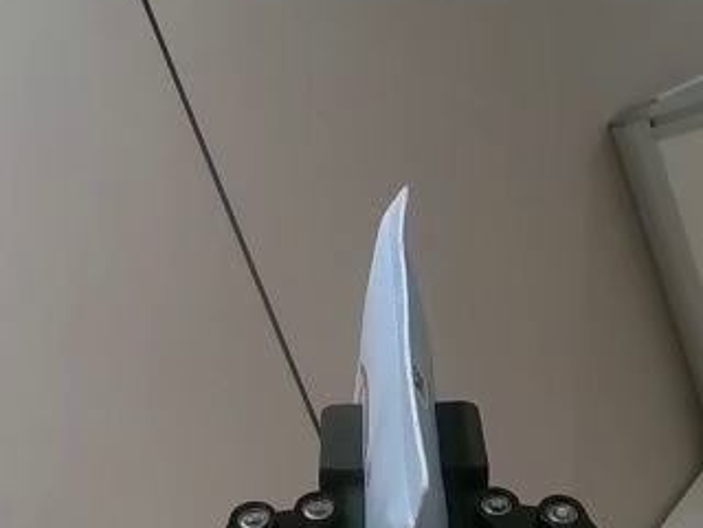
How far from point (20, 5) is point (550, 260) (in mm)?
444

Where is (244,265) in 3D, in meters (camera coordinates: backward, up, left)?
(-0.515, -0.001, 0.063)

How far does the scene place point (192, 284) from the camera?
488 mm

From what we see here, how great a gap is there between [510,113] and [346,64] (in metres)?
0.174

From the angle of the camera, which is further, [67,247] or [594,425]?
[594,425]

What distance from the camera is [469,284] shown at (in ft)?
2.112

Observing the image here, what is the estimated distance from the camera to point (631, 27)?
0.854 metres

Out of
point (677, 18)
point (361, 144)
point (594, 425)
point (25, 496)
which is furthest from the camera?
point (677, 18)

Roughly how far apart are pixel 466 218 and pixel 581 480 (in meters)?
0.237

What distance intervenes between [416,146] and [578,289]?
0.686ft

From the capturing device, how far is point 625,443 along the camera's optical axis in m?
0.743

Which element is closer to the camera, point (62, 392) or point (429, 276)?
point (62, 392)

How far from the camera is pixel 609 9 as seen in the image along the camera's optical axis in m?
0.833

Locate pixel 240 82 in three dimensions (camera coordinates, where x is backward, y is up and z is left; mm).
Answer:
(-535, 109, 67)

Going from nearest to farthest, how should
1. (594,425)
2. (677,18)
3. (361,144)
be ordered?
(361,144)
(594,425)
(677,18)

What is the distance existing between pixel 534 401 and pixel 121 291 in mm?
354

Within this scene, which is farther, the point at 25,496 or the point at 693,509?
the point at 693,509

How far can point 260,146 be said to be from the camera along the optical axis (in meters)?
0.538

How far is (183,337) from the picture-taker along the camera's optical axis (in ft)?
1.570

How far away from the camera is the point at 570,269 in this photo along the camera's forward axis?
0.728 metres

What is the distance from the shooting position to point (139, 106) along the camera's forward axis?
0.484 m

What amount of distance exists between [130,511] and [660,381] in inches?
21.34

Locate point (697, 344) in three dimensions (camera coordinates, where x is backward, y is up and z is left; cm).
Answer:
(-81.3, -7.7, -33.0)
